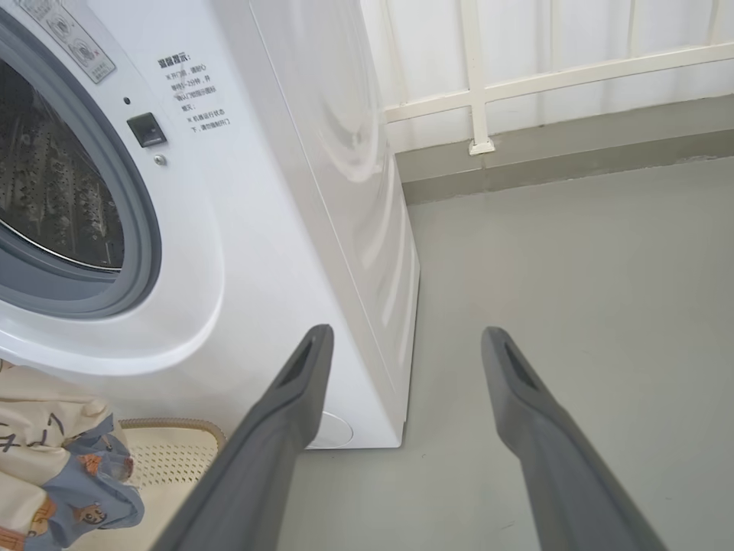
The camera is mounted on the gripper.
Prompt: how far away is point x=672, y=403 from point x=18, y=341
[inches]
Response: Just about 31.4 inches.

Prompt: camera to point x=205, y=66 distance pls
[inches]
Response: Approximately 9.0 inches.

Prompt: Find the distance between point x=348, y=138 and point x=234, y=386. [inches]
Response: roughly 11.9 inches

